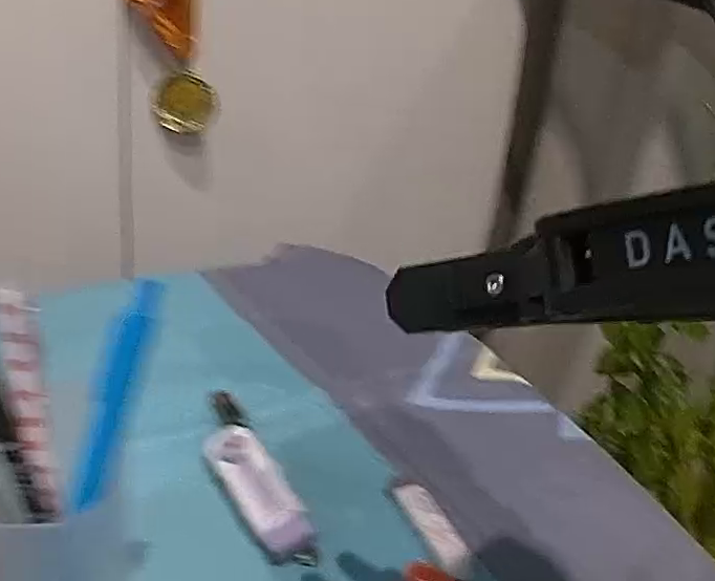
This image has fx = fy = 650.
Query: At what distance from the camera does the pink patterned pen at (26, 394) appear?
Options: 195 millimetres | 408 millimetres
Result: 195 millimetres
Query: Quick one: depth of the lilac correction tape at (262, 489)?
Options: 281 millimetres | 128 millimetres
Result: 281 millimetres
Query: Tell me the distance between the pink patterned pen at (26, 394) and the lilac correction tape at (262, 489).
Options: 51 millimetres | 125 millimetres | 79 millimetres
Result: 125 millimetres
